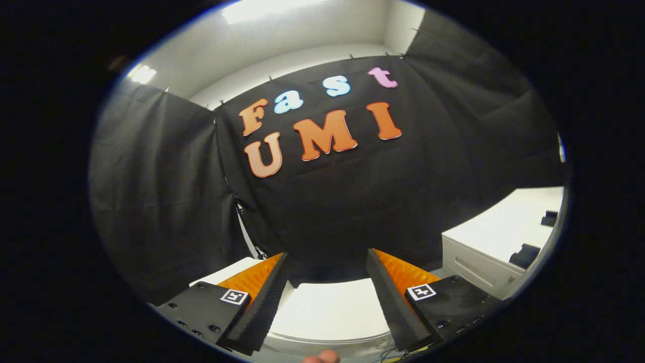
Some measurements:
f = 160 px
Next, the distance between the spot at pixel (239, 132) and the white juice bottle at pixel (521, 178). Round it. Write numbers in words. Not visible
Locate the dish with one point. Not found
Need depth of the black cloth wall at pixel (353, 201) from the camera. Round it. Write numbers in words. Forty-four inches
